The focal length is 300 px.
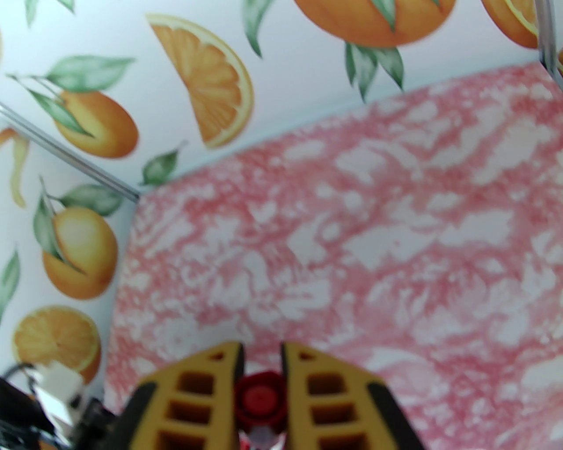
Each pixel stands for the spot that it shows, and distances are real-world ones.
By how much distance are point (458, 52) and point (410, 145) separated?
20.6 centimetres

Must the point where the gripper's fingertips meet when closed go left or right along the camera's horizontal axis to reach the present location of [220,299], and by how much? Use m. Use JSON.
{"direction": "left", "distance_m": 0.079}

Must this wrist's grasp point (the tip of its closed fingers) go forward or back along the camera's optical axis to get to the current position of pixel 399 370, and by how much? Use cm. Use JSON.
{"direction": "forward", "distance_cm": 19.0}

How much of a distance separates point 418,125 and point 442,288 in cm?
25.5

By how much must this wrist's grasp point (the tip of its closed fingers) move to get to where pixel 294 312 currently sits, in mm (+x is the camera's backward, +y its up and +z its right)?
(-312, -94, 40)

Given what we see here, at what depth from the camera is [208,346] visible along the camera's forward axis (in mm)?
464

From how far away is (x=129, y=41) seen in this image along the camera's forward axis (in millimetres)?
417

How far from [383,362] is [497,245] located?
20.1 cm

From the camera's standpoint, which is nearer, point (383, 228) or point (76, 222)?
point (383, 228)

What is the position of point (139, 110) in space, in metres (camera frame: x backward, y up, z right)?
(-0.583, 0.226, -0.279)

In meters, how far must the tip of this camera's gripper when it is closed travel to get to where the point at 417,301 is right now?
0.289

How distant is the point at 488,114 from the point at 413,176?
17.4 centimetres

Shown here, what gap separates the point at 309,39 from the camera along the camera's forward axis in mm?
406

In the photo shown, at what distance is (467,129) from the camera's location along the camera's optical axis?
0.343 meters

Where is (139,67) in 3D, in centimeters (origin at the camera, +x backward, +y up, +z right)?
(-47.4, 27.9, -24.0)

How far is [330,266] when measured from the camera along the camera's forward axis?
0.399m

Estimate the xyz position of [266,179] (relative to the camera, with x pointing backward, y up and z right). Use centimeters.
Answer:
(-55.2, 6.3, 0.4)

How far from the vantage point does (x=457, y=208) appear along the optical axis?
12.47 inches

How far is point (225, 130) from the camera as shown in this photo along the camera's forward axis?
629 mm

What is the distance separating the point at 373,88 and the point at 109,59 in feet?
1.667

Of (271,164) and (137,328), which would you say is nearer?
(271,164)

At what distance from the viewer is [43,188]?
65.7 centimetres

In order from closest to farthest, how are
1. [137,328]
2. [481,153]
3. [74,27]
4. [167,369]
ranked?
[167,369] → [481,153] → [74,27] → [137,328]

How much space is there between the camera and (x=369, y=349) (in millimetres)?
315

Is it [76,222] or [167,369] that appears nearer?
[167,369]

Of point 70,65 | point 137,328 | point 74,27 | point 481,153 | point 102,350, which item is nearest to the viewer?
point 481,153

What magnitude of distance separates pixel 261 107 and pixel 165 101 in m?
0.204
